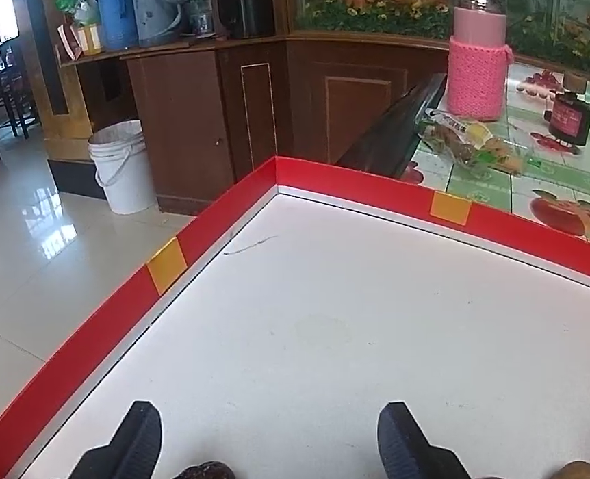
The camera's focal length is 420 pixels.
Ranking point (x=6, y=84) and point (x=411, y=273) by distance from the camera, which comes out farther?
point (x=6, y=84)
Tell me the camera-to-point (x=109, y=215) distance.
1.84 meters
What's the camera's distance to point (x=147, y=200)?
1.84 meters
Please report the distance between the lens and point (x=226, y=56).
1.34 meters
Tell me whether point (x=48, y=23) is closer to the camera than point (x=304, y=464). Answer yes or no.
no
